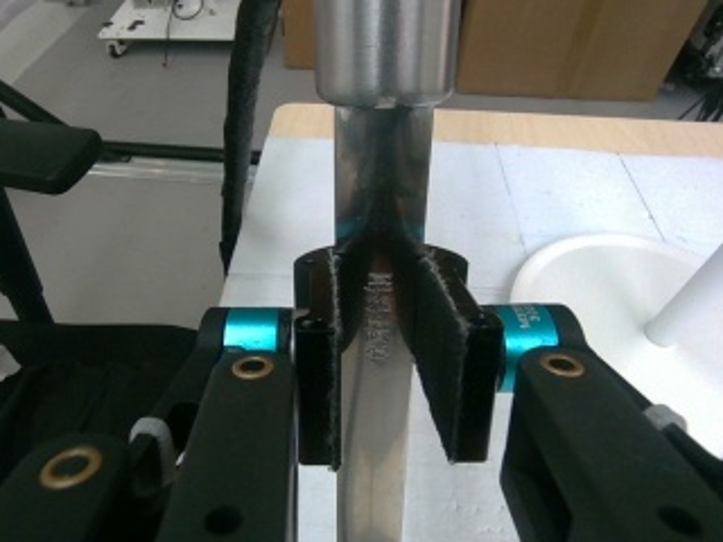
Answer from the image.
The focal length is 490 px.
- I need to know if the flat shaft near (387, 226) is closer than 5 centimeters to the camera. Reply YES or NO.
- NO
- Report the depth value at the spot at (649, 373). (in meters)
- The camera is 0.345 meters from the spot at (649, 373).
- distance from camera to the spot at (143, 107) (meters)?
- 1.702 meters or so.
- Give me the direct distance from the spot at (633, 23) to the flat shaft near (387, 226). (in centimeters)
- That's roughly 212.4 centimeters.
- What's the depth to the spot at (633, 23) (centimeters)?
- I'd say 179.3 centimeters.
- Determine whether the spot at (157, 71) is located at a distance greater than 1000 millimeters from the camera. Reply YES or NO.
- YES
